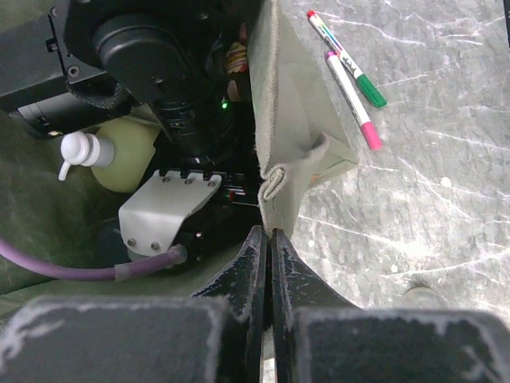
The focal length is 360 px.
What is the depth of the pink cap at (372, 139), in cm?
39.9
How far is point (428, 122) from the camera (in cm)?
37.7
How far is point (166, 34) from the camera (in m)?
0.149
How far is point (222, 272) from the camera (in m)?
0.096
